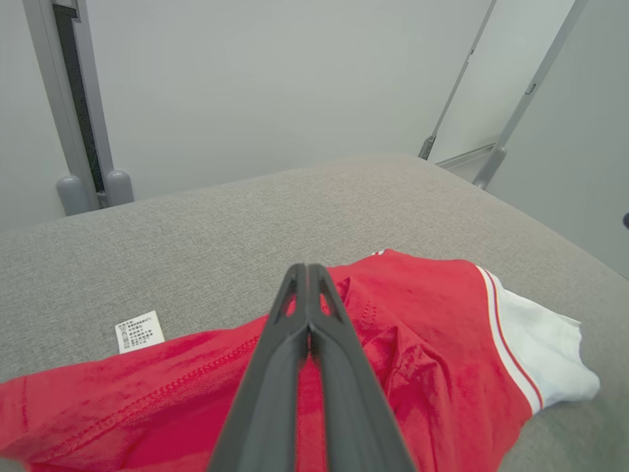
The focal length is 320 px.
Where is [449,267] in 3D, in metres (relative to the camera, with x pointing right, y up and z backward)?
(0.113, -0.026, -0.268)

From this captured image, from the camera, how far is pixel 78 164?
1.813 feet

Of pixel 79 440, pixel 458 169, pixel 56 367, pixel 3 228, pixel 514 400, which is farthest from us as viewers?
pixel 458 169

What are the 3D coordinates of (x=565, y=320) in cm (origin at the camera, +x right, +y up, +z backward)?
(24.8, -8.4, -30.5)

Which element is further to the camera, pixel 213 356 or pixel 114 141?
pixel 114 141

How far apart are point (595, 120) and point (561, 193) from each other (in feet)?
0.71

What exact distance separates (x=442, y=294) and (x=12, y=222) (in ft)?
2.23

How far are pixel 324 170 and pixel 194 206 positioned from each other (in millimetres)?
216

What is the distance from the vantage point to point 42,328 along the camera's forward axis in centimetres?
19.6

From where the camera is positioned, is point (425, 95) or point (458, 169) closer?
point (425, 95)

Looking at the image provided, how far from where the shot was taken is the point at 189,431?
0.14 meters

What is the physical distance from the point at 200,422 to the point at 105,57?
1.822 ft

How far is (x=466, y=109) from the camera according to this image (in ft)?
3.85

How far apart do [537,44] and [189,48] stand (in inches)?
49.70

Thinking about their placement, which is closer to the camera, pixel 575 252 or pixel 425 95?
pixel 575 252

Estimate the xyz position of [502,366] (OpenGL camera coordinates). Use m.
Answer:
(0.138, -0.096, -0.229)

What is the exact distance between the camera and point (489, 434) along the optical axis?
7.15 inches

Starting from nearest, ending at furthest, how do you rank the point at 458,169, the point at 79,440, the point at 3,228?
the point at 79,440 → the point at 3,228 → the point at 458,169

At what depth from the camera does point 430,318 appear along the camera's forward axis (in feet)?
0.71

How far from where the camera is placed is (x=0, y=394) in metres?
0.14

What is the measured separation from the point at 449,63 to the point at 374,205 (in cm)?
82.8

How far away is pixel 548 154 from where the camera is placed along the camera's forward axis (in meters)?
0.99

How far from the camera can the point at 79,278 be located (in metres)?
0.23
